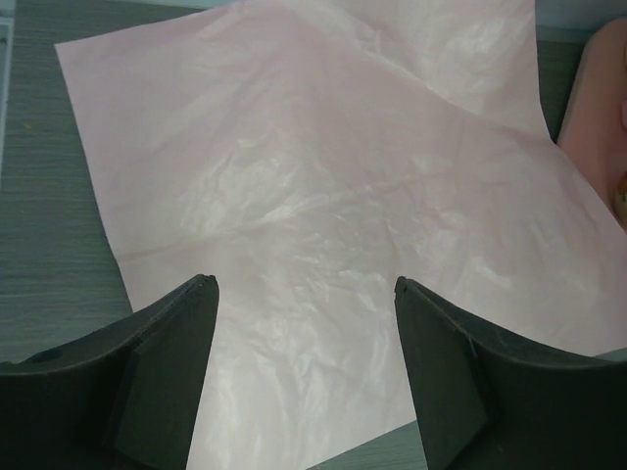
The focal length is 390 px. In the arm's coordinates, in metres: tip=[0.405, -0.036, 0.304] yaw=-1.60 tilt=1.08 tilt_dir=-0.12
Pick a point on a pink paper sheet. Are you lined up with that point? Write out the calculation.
Pink paper sheet: pixel (310, 152)
Going straight down, the gripper lands at: (266, 302)
Offset right in the image ~ 0.046 m
Offset up in the image ~ 0.174 m
Image right, in the arm's axes = (cos(yaw), sin(yaw)) = (cos(-1.60), sin(-1.60)) = (-0.029, -1.000)
Image up, in the arm's axes = (-sin(yaw), cos(yaw)) = (1.000, -0.029)
Move = offset right * image right + offset up * image up = 0.046 * (-0.029, -1.000) + 0.174 * (1.000, -0.029) = (0.173, -0.051) m
New position = tip + move = (0.405, -0.036) + (0.173, -0.051) = (0.578, -0.087) m
Distance to move = sqrt(0.173**2 + (-0.051)**2) = 0.180 m
Lined up (within 0.02 m)? 0.180 >= 0.02, so no
